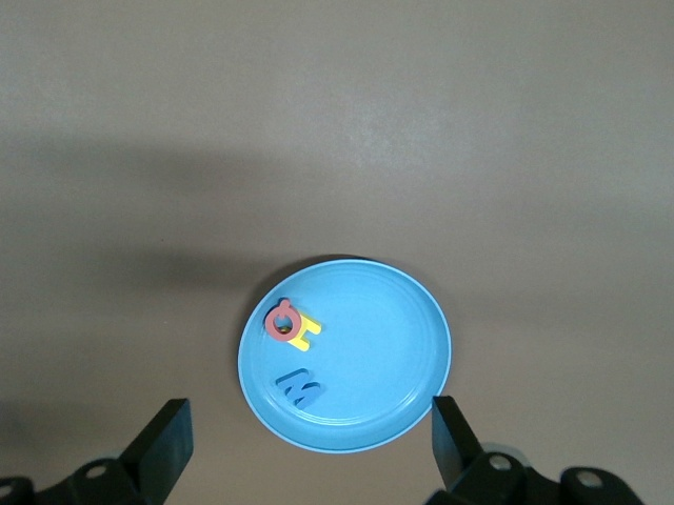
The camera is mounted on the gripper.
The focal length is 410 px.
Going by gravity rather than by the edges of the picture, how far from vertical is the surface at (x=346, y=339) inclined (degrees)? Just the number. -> 89
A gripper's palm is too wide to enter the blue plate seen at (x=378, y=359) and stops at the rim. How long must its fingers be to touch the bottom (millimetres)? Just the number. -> 19
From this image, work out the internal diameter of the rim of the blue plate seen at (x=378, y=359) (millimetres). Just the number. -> 188
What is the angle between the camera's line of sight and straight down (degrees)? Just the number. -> 15
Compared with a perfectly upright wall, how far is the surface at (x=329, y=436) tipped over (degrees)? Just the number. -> 50
